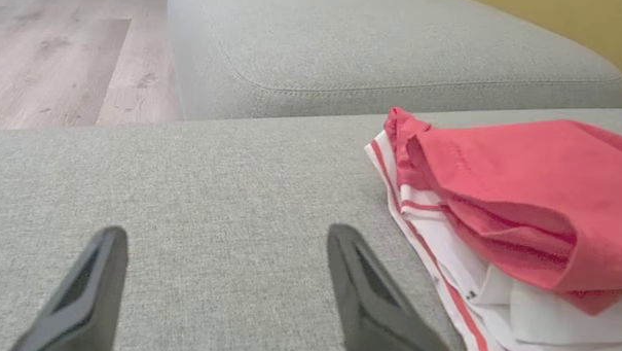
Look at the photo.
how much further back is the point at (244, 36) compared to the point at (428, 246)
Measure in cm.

Approximately 46.5 centimeters.

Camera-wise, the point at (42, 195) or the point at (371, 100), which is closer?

The point at (42, 195), I think.

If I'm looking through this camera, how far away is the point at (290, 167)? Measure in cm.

It's about 30.8 centimeters away.

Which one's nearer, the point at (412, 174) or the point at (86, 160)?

The point at (412, 174), it seems.

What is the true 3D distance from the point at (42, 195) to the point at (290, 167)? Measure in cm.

Close to 14.5 centimeters.

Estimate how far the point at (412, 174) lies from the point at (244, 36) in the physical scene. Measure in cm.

They're about 51.0 centimeters apart.

